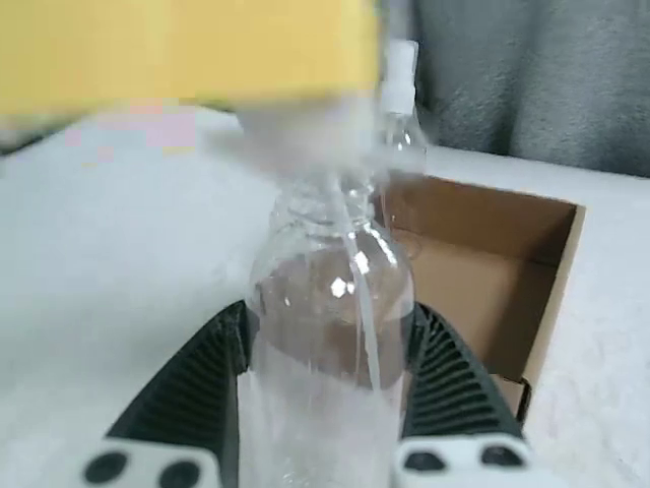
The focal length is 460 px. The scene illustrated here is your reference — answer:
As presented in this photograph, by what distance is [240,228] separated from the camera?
1.284 feet

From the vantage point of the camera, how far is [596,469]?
0.214 meters

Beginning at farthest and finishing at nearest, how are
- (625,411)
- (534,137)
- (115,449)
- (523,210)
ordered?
(534,137) → (523,210) → (625,411) → (115,449)

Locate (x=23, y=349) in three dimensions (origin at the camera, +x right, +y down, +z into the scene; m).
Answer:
(-0.202, 0.068, 0.295)

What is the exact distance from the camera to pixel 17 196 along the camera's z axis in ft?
1.529

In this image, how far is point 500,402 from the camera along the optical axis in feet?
0.293

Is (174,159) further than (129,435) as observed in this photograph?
Yes

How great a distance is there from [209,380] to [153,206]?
36.8 centimetres

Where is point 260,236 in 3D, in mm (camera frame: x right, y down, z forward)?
(-65, -7, 382)

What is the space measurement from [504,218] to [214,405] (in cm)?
29.8

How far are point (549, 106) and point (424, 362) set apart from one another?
1.393ft

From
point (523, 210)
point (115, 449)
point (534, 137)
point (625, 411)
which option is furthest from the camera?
point (534, 137)

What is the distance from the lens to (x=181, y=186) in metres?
0.459

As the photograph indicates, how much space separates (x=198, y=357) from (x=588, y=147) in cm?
47.3

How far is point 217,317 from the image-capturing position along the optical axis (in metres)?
0.122

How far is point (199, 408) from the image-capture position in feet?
0.291

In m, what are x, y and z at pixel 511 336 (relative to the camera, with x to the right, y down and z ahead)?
(0.112, 0.059, 0.296)

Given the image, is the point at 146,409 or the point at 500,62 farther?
the point at 500,62

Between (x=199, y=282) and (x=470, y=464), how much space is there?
0.291 meters

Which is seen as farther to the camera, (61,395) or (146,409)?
(61,395)

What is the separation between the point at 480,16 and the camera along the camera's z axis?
17.23 inches

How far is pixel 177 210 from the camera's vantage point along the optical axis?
42.0cm

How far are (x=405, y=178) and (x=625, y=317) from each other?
6.80 inches
